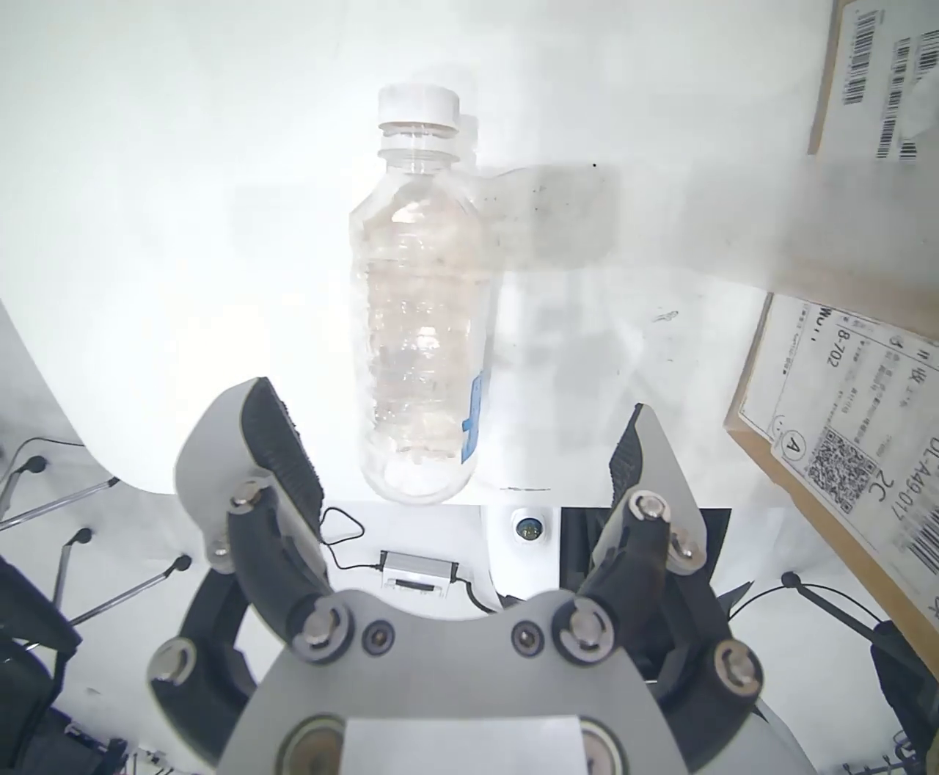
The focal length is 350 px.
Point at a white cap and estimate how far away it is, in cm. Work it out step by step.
Position in the image: (402, 103)
Edge pixels: (378, 105), (458, 107)
Apparent span = √((458 - 378)² + (107 - 105)²) = 80 px
Actual span ≈ 2.8 cm
Depth = focal length · actual span / apparent span = 350 · 2.8 / 80 = 12.2 cm
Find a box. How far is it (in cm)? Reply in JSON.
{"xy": [836, 399], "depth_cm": 14.1}
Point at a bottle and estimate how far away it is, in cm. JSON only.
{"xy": [419, 273], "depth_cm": 16.6}
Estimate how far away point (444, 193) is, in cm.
15.8
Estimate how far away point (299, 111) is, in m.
0.15
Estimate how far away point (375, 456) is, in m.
0.19
